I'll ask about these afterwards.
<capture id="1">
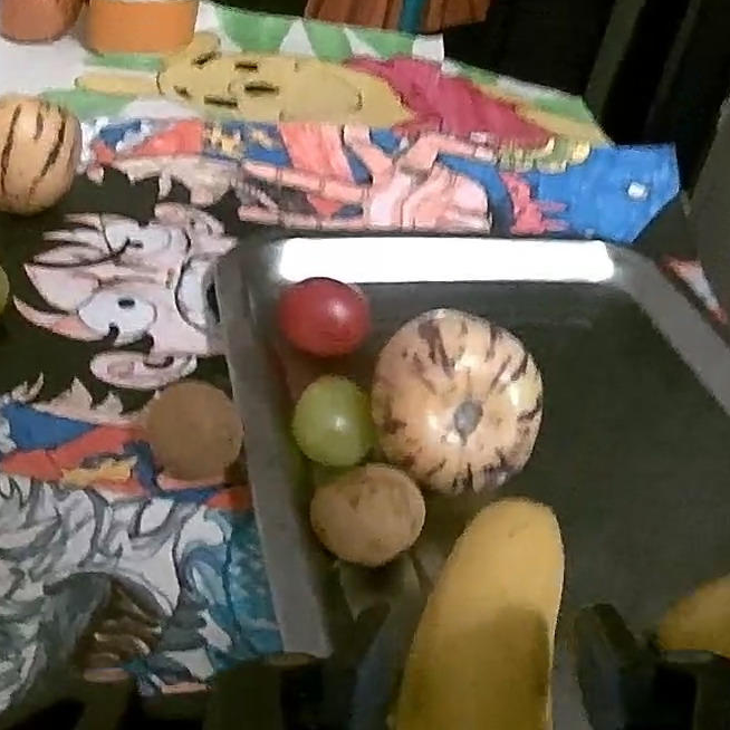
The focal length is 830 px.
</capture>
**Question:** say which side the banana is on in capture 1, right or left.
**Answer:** right

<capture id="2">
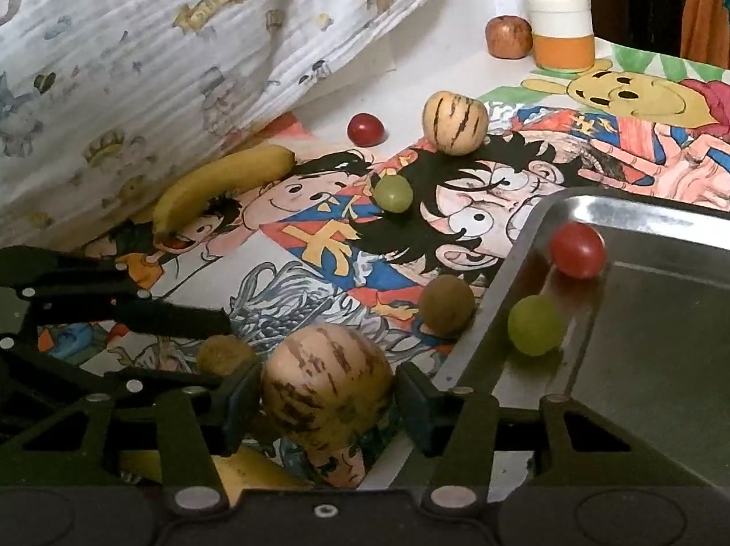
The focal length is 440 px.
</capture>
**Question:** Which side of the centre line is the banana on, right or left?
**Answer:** left

